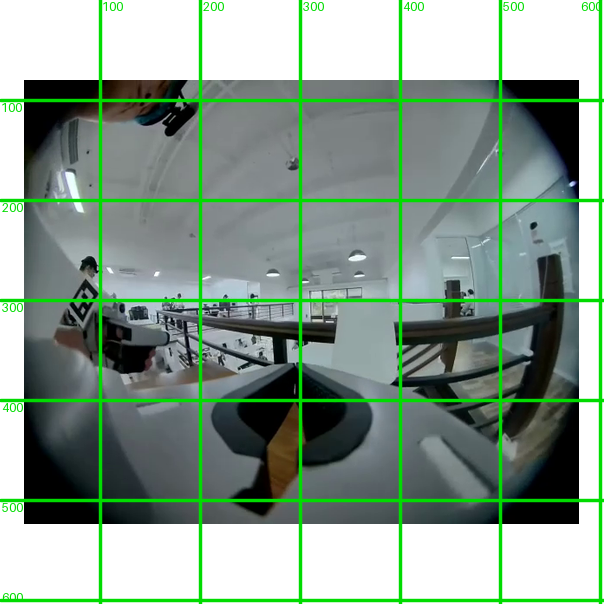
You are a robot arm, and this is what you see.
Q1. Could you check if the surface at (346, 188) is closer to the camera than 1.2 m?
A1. no

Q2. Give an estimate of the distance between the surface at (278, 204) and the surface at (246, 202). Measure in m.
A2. 0.84 m

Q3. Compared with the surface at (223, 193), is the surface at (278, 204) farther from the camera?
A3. yes

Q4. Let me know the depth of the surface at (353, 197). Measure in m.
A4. 2.68 m

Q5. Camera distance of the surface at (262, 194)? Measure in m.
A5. 2.60 m

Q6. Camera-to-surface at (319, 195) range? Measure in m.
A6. 2.73 m

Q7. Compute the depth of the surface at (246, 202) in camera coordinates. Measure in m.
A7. 2.78 m

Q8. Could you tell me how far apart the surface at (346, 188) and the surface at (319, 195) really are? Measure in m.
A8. 0.67 m

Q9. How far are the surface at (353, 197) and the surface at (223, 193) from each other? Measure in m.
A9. 3.17 m

